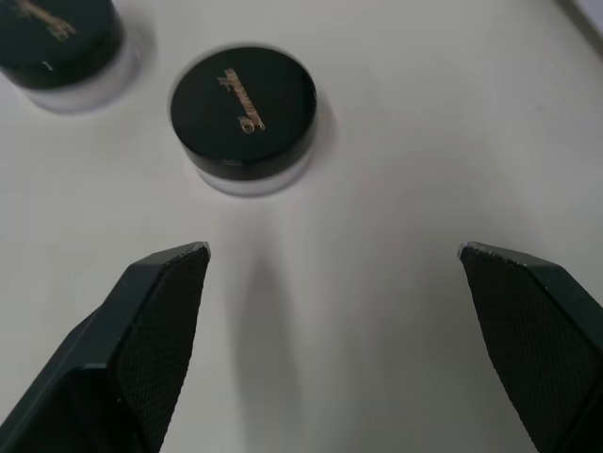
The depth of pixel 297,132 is 13 cm.
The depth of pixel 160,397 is 7 cm.
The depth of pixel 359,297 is 13 cm.
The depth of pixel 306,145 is 14 cm.
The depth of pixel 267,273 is 14 cm.
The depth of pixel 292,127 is 13 cm.
